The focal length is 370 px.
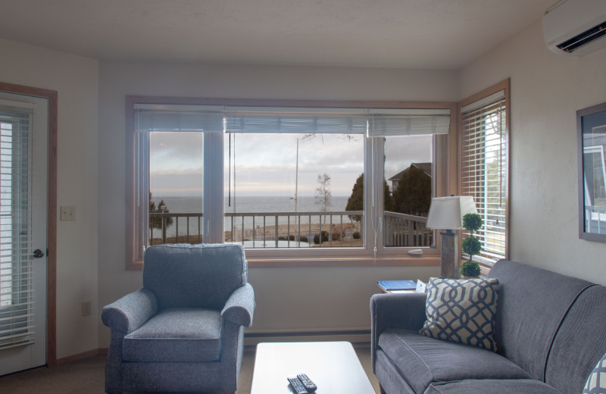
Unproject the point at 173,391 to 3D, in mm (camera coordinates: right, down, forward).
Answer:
(-793, 1186, 2266)

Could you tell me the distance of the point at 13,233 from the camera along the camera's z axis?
2.78 m

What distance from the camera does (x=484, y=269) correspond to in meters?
2.95

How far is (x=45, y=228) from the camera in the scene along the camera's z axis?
2.91 meters

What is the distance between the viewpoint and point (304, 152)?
3.47 meters

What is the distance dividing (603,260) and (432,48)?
1878 millimetres

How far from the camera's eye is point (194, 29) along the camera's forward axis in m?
2.57

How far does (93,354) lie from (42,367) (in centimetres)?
35

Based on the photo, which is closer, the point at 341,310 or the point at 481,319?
the point at 481,319

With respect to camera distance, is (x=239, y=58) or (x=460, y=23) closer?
(x=460, y=23)

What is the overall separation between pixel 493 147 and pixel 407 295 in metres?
1.37

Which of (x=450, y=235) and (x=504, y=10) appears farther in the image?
(x=450, y=235)

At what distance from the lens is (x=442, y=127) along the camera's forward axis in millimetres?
3387

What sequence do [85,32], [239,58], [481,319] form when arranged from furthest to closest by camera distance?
[239,58]
[85,32]
[481,319]

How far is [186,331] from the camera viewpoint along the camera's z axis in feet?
7.55

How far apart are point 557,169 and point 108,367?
9.79 feet

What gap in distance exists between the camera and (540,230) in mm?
2389

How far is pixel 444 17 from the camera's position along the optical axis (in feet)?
7.89

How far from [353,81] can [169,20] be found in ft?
5.32

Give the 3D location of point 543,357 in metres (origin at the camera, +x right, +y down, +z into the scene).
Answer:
(1.17, 0.78, 1.80)

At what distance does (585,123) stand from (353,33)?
1.53 meters

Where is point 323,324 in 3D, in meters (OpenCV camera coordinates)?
(0.19, 1.14, 3.32)

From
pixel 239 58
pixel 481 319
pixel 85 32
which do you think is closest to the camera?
pixel 481 319
